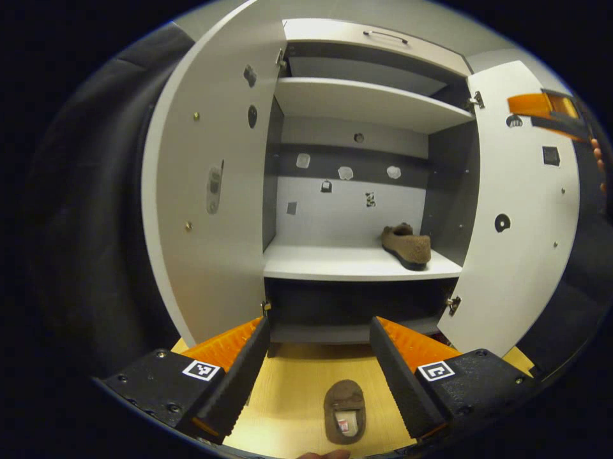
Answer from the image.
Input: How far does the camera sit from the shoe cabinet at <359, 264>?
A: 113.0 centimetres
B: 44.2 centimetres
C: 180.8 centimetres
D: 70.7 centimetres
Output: B
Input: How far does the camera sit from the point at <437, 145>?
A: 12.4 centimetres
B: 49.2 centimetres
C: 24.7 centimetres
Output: B
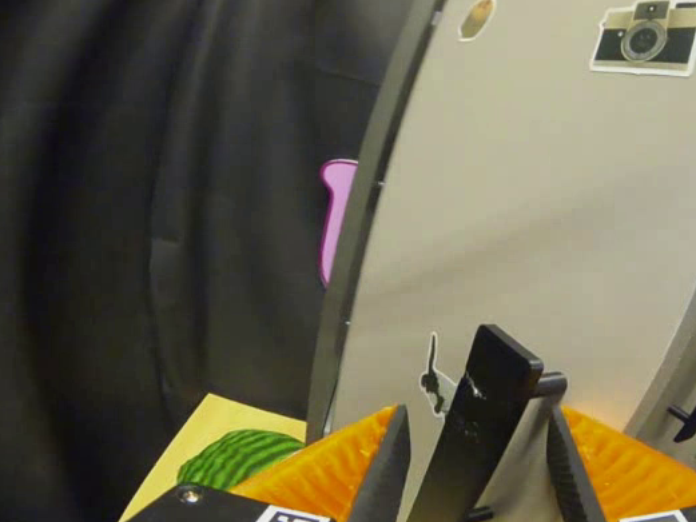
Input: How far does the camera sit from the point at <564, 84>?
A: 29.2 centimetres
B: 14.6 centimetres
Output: B
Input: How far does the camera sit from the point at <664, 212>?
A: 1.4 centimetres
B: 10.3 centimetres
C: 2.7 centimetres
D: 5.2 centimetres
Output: B
